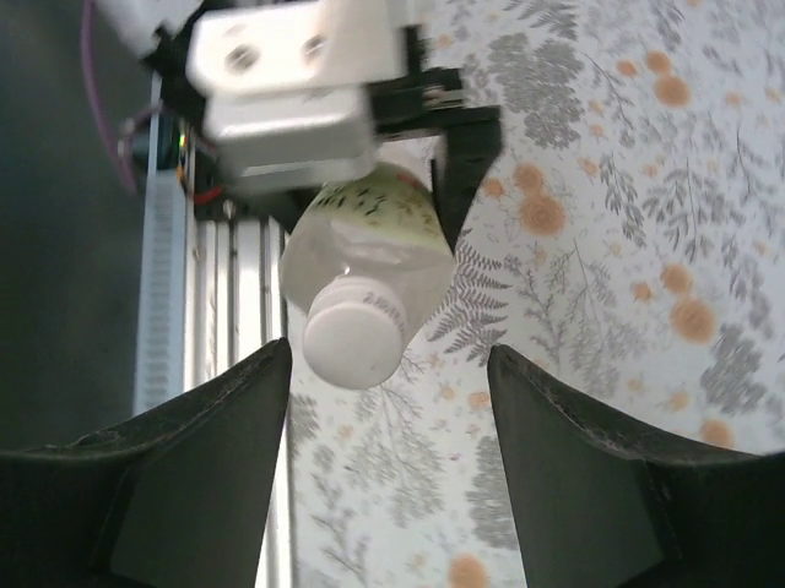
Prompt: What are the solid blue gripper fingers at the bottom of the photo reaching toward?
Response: The fingers at the bottom are black or dark grey rather than blue, and they are on either side of a round white cap.

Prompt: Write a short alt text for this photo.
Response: A gripper's dark fingers reach toward a white-capped container near a surface patterned with leaves and orange spots.

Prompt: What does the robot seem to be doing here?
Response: Possibly grasping or handing over a capped container

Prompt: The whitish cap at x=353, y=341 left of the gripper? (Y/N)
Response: Y

